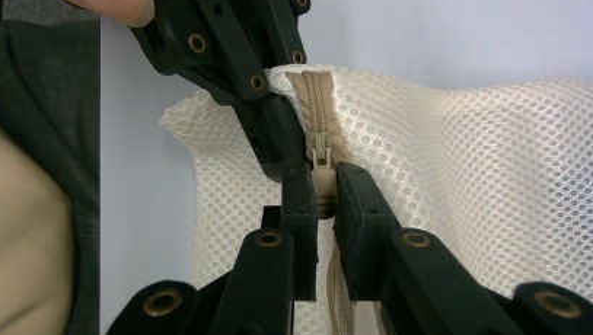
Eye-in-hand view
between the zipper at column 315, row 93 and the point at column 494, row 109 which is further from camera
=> I think the point at column 494, row 109.
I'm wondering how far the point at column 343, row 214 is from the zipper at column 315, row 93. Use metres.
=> About 0.038 m apart.
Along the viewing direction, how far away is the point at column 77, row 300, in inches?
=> 8.9 in from the camera.
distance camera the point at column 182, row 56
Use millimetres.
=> I'd estimate 95 mm.
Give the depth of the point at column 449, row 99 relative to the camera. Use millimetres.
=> Depth: 170 mm.
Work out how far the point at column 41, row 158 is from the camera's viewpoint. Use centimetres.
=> It's about 23.1 cm away.
